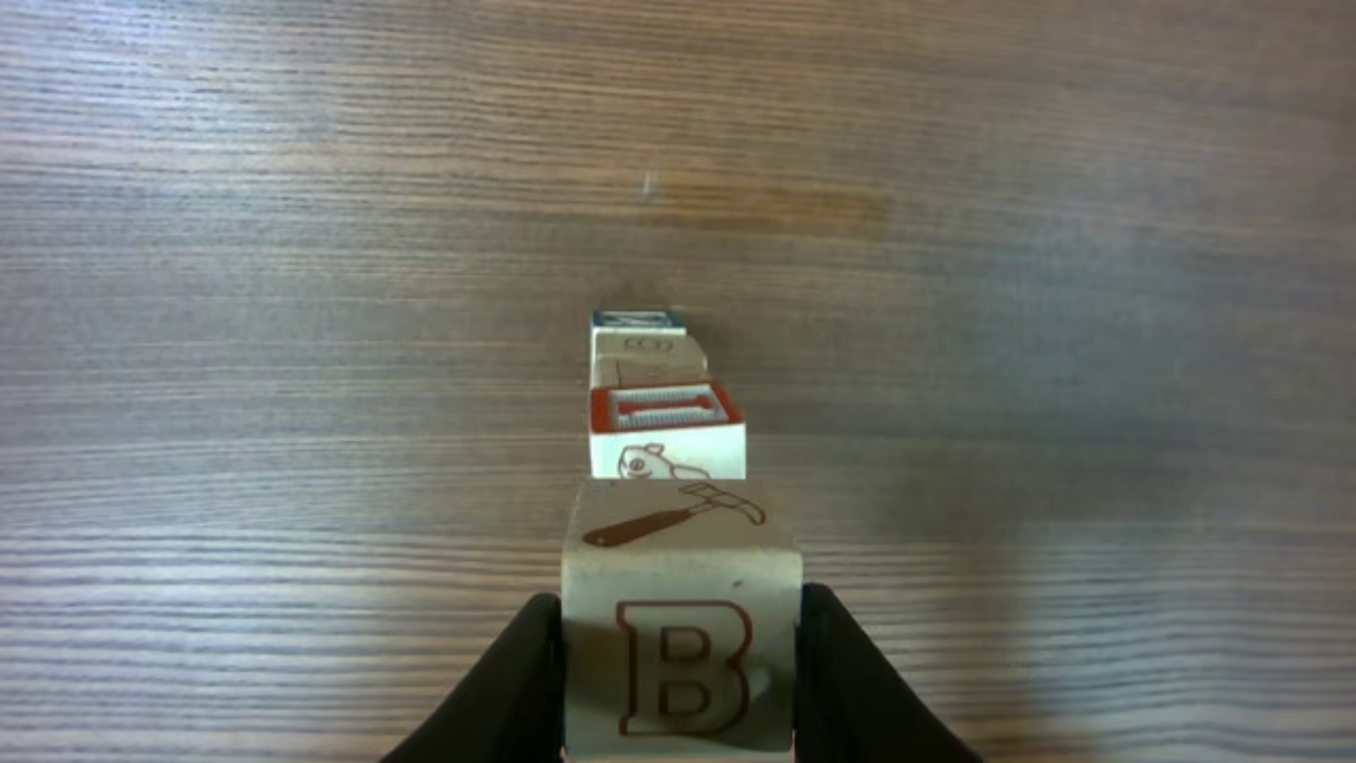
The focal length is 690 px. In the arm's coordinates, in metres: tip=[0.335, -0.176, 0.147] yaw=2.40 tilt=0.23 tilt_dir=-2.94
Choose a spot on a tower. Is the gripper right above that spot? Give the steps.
Tower: pixel (666, 431)
Spot straight below the gripper: (672, 626)
Gap right in the image: about 0.003 m
Gap up in the image: about 0.015 m
Image right, in the arm's axes = (cos(yaw), sin(yaw)) = (cos(2.40), sin(2.40)) = (-0.737, 0.675)
Image up, in the arm's axes = (-sin(yaw), cos(yaw)) = (-0.675, -0.737)
Move = gap right * image right + gap up * image up = 0.003 * (-0.737, 0.675) + 0.015 * (-0.675, -0.737) = (-0.012, -0.009) m
Target = tip + move = (0.335, -0.176) + (-0.012, -0.009) = (0.323, -0.185) m
Length of the move = sqrt((-0.012)^2 + (-0.009)^2) = 0.015 m
Lined up (within 0.02 m)? 0.015 < 0.02, so yes
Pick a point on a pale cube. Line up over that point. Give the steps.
Pale cube: pixel (683, 562)
Spot straight below the gripper: (672, 626)
Gap right in the image: about 0.000 m
Gap up in the image: about 0.012 m
Image right, in the arm's axes = (cos(yaw), sin(yaw)) = (cos(2.40), sin(2.40)) = (-0.737, 0.675)
Image up, in the arm's axes = (-sin(yaw), cos(yaw)) = (-0.675, -0.737)
Move = gap right * image right + gap up * image up = 0.000 * (-0.737, 0.675) + 0.012 * (-0.675, -0.737) = (-0.008, -0.009) m
Target = tip + move = (0.335, -0.176) + (-0.008, -0.009) = (0.327, -0.185) m
Length of the move = sqrt((-0.008)^2 + (-0.009)^2) = 0.012 m
Lined up to begin with (within 0.02 m)? 0.012 < 0.02, so yes
